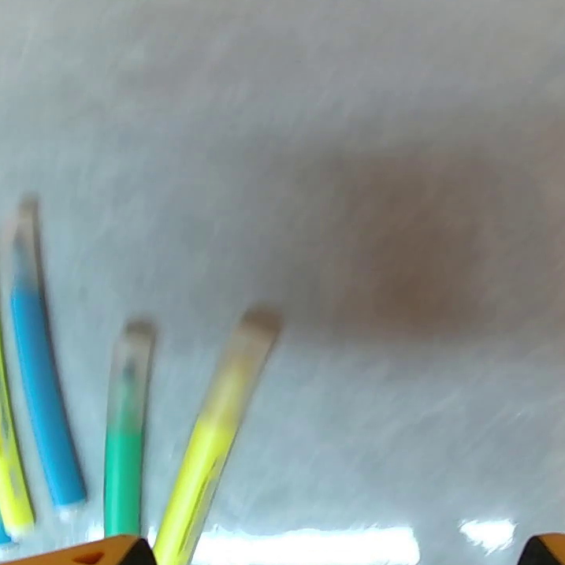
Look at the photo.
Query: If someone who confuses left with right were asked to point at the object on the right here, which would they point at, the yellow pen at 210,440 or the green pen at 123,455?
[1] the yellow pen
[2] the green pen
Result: 2
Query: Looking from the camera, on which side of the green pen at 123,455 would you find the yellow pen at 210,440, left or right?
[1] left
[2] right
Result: 2
